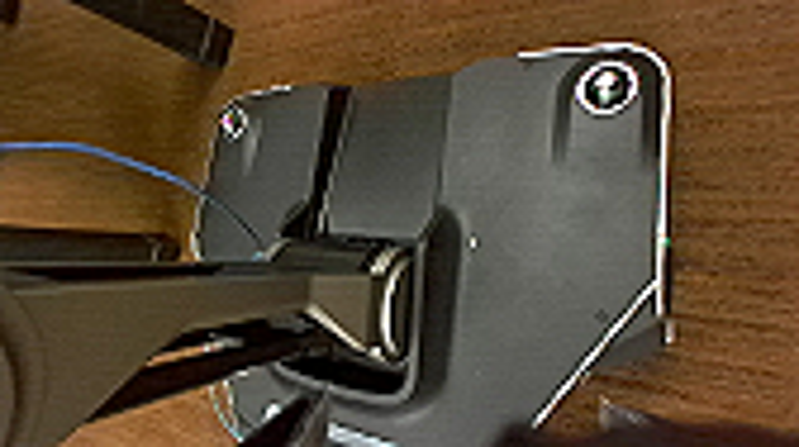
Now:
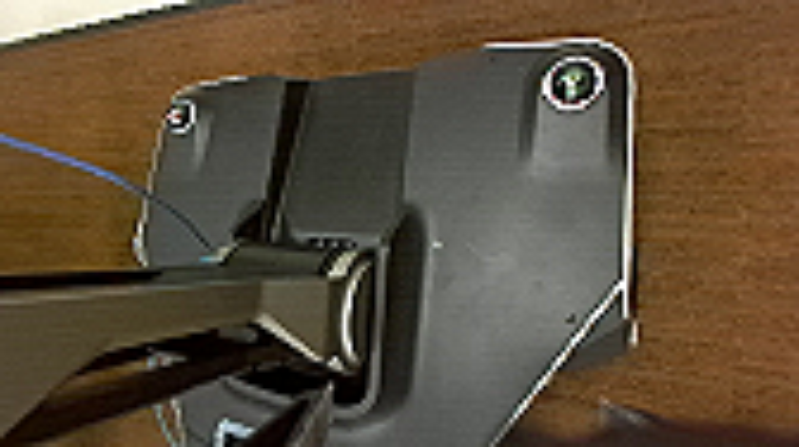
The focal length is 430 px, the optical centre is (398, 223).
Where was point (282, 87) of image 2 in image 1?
[325, 96]
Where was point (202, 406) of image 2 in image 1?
[250, 390]
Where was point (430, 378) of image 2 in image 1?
[465, 370]
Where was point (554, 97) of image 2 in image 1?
[587, 102]
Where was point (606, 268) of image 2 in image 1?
[639, 268]
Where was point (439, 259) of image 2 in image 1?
[475, 257]
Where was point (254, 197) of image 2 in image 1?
[299, 199]
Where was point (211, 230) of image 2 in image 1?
[262, 229]
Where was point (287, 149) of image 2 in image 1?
[330, 154]
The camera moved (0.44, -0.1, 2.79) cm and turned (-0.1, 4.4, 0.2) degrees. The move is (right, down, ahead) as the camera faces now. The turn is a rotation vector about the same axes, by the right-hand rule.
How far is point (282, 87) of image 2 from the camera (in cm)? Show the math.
In image 1: (325, 96)
Lens distortion: small
Corrected for the turn = (325, 96) rotated by (0.1, -4.4, -0.2) degrees = (290, 93)
Parallax in x = 290 - 282 = 8 px, too small to triangulate
Depth by eye ~ 58.6 cm
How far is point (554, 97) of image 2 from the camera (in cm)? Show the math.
In image 1: (587, 102)
Lens distortion: small
Corrected for the turn = (587, 102) rotated by (0.1, -4.4, -0.2) degrees = (548, 104)
Parallax in y = 104 - 97 = 7 px, too small to triangulate
Depth by eye ~ 43.4 cm
